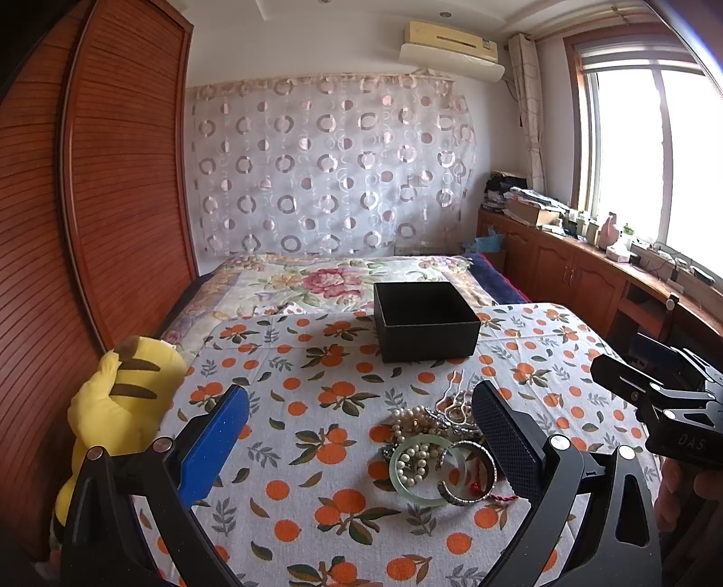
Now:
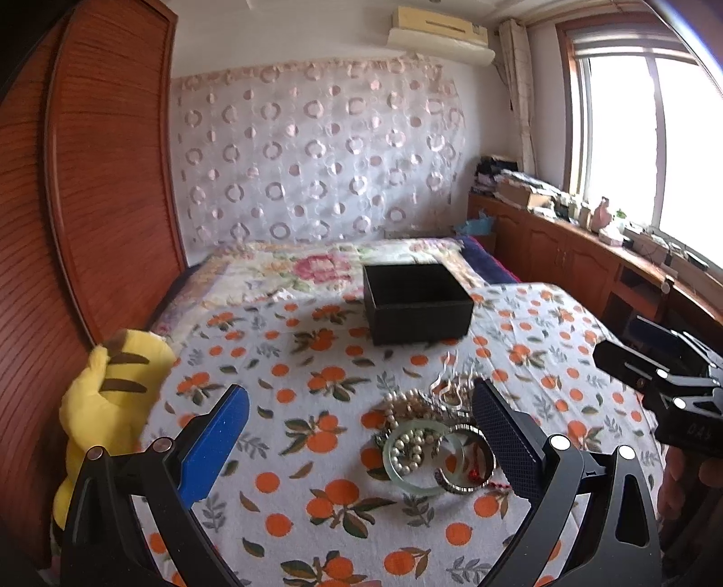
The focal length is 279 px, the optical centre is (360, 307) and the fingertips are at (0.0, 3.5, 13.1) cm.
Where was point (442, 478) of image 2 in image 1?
[445, 490]
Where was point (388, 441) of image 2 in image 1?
[394, 454]
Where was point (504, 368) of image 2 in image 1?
[508, 386]
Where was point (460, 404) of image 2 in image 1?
[464, 421]
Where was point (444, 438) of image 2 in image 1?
[448, 453]
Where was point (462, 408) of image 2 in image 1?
[466, 424]
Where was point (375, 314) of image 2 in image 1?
[385, 332]
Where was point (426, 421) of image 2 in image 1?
[432, 436]
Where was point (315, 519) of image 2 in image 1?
[322, 525]
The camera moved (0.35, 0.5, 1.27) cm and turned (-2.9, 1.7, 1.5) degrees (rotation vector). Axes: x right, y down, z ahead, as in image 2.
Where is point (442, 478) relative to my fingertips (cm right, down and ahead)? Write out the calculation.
In image 1: (445, 490)
Lens distortion: too large to triangulate
Depth ≈ 19.2 cm
Right of the camera ≈ 6.8 cm
Down from the camera ≈ 14.2 cm
From the fingertips = (right, down, depth) − fingertips = (6.8, 14.2, 19.2) − (0.0, 3.5, 13.1) = (6.8, 10.7, 6.1) cm
Would closing now pinch that exact spot? no
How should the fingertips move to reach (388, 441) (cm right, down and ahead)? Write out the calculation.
In image 1: (394, 454)
Lens distortion: too large to triangulate
Depth ≈ 21.2 cm
Right of the camera ≈ 2.3 cm
Down from the camera ≈ 11.2 cm
From the fingertips = (right, down, depth) − fingertips = (2.3, 11.2, 21.2) − (0.0, 3.5, 13.1) = (2.3, 7.7, 8.1) cm
Would closing now pinch that exact spot? no
